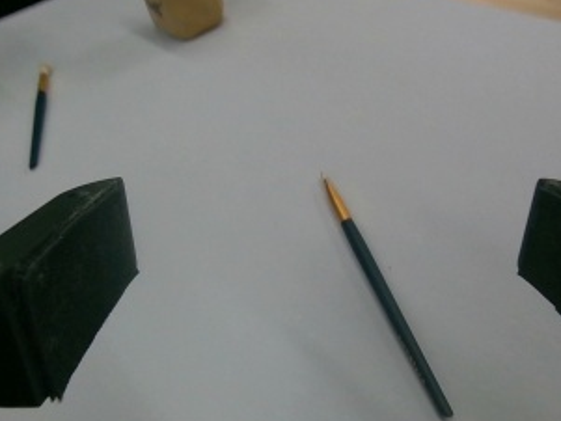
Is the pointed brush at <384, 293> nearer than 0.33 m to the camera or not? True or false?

true

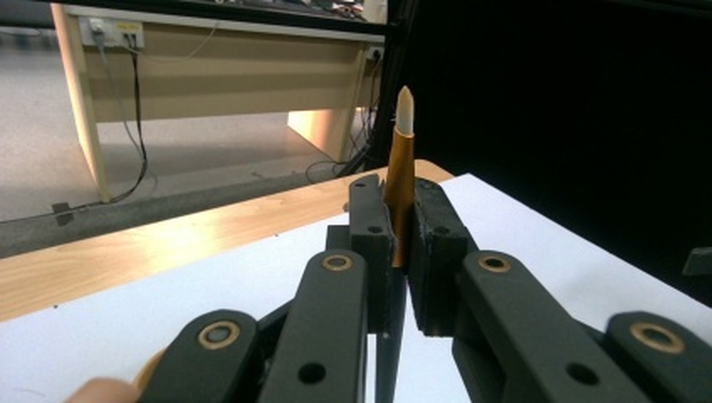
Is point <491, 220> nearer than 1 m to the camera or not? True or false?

true

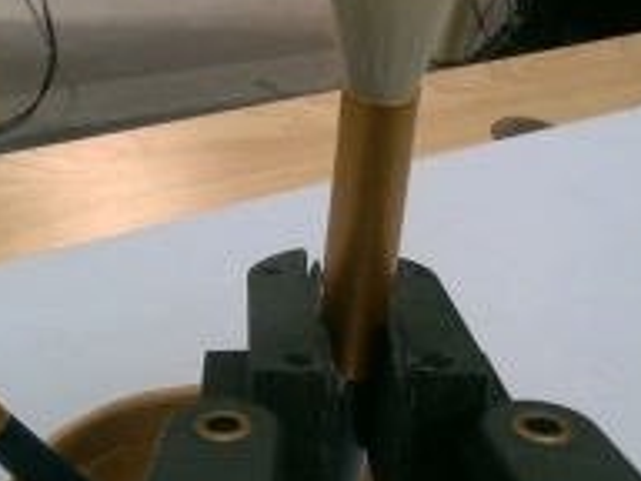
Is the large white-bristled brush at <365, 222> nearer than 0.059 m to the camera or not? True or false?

false

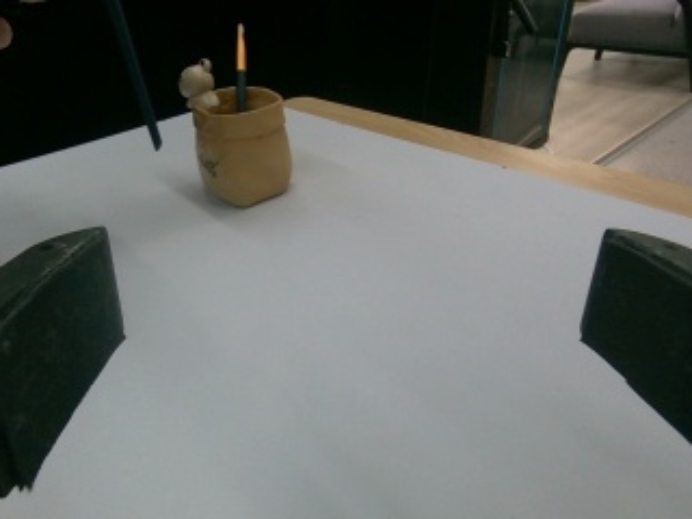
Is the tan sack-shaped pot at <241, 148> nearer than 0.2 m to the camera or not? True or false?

false

